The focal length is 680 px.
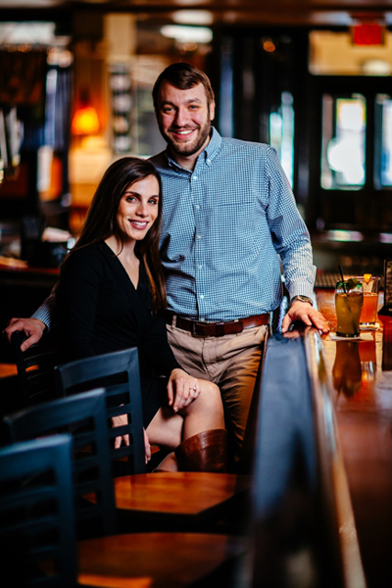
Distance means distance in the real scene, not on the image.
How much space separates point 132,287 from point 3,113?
253 inches

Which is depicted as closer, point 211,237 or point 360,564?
point 360,564

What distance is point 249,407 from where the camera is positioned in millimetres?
2395

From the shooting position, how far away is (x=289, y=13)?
27.2ft

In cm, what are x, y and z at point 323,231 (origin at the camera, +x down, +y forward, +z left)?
(-63, 684, -129)

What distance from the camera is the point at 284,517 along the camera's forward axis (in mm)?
958

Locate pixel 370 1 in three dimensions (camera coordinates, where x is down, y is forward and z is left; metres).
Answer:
(-3.30, 7.67, -1.97)

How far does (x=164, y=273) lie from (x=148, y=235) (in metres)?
0.17

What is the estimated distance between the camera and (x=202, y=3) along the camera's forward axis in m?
7.95

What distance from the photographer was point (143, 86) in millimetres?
10195

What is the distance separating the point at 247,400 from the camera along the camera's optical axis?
7.85ft

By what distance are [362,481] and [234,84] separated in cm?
844

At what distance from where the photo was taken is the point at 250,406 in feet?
7.84

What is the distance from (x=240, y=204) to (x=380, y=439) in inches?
50.0

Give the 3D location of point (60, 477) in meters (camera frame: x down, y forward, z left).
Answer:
(0.30, 1.10, 0.22)

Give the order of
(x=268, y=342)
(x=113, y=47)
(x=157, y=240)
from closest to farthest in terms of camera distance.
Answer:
1. (x=268, y=342)
2. (x=157, y=240)
3. (x=113, y=47)

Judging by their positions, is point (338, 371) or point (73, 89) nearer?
point (338, 371)

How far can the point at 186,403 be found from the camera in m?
2.23

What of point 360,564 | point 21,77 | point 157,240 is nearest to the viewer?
point 360,564

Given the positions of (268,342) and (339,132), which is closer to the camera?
(268,342)

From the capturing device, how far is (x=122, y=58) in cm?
950

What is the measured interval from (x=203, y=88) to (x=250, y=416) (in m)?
1.18

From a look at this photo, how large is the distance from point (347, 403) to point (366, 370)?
0.26 m
